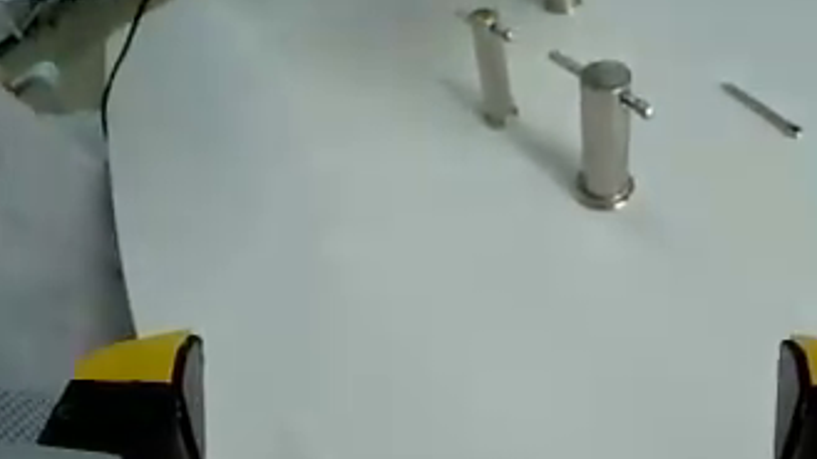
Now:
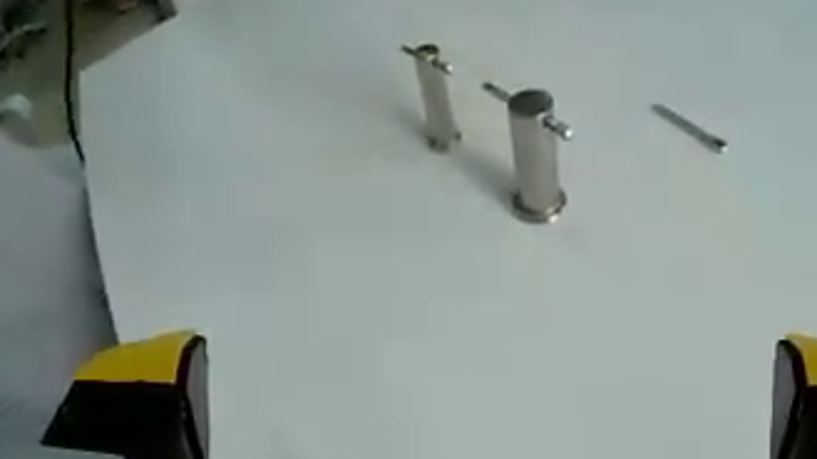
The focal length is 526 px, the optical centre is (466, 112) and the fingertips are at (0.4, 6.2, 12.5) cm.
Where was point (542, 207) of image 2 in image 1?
[608, 192]
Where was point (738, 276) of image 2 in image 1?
[812, 275]
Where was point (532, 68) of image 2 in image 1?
[594, 39]
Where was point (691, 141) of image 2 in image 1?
[766, 124]
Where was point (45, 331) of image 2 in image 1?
[59, 309]
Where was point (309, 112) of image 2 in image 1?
[354, 81]
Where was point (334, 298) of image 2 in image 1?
[376, 287]
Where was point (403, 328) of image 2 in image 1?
[453, 323]
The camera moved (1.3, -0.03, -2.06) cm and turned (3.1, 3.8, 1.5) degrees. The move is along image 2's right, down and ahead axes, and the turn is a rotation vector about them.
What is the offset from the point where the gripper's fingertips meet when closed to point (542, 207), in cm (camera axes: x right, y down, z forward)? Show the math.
Same point in image 1: (608, 192)
Lens distortion: too large to triangulate
Depth ≈ 24.5 cm
Right of the camera = (x - centre x) · depth / focal length = (542 - 466) · 24.5 / 526 = 3.5 cm
Down from the camera = (y - centre y) · depth / focal length = (207 - 112) · 24.5 / 526 = 4.4 cm
Offset = (right, down, depth) - fingertips = (3.5, 4.4, 24.5) - (0.4, 6.2, 12.5) = (3.1, -1.8, 12.0) cm
Between the fingers? no
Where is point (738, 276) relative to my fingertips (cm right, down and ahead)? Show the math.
Same point in image 1: (812, 275)
Lens distortion: too large to triangulate
Depth ≈ 20.1 cm
Right of the camera ≈ 11.9 cm
Down from the camera ≈ 7.2 cm
Offset = (right, down, depth) - fingertips = (11.9, 7.2, 20.1) - (0.4, 6.2, 12.5) = (11.5, 1.0, 7.6) cm
Between the fingers? no
